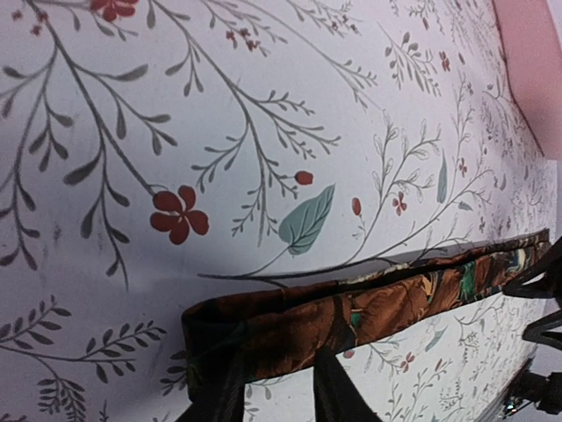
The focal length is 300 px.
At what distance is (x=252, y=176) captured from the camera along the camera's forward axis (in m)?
0.103

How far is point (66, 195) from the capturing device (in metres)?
0.072

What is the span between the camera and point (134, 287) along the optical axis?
0.083 metres

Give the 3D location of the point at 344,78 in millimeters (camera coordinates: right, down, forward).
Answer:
(30, -58, 125)

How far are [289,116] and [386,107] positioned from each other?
0.062 metres

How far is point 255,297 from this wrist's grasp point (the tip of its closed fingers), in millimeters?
24

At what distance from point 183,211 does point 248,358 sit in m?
0.054

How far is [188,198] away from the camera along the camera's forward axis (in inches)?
3.60

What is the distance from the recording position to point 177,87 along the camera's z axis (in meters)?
0.088

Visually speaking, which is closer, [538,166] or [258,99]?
[258,99]

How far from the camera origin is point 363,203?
0.132 m

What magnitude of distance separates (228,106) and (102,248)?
0.062m

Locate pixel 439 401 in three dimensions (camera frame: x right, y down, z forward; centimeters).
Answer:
(14.2, 17.2, 20.0)

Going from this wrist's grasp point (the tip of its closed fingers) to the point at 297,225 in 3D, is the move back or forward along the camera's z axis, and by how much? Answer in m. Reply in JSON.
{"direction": "forward", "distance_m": 0.020}

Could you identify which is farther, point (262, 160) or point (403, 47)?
point (403, 47)

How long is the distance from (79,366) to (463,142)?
0.253m

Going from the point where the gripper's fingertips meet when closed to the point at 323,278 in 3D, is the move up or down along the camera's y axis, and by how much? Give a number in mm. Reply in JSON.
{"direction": "up", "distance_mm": 22}

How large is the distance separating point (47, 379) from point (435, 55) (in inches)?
10.47

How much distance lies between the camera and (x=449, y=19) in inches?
7.51

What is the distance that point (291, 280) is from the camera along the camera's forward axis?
0.113 meters

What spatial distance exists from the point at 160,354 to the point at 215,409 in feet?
0.111

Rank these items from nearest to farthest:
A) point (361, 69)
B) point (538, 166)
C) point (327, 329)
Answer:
point (327, 329), point (361, 69), point (538, 166)

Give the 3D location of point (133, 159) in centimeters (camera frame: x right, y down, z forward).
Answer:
(-4.4, -1.4, 8.2)

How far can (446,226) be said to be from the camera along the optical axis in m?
0.176

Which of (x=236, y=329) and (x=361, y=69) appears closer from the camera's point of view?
(x=236, y=329)

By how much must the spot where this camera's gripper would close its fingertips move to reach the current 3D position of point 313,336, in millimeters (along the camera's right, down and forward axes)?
(13, -3, 13)

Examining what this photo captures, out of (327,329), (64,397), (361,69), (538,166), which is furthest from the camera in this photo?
(538,166)
